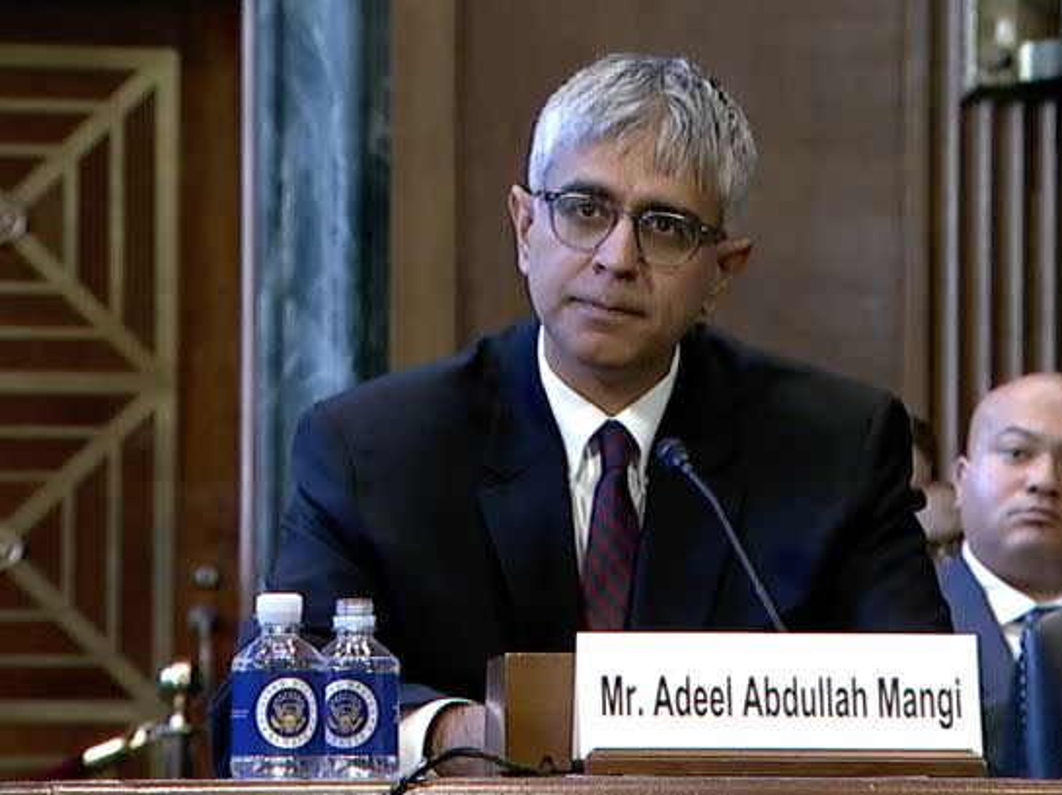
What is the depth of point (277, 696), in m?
4.874
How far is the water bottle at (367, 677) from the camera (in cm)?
487.4
